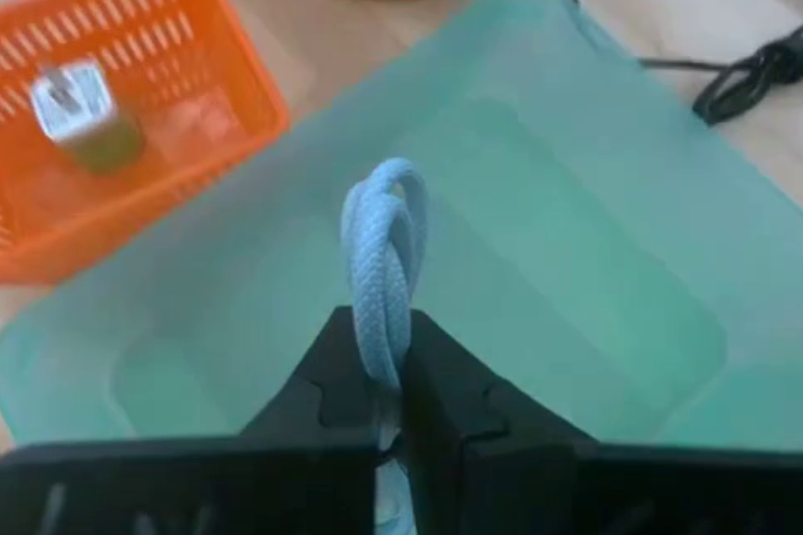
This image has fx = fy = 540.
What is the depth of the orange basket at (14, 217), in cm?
24.2
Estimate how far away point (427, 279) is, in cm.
25.6
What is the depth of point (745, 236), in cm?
25.4
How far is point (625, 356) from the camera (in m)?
0.243
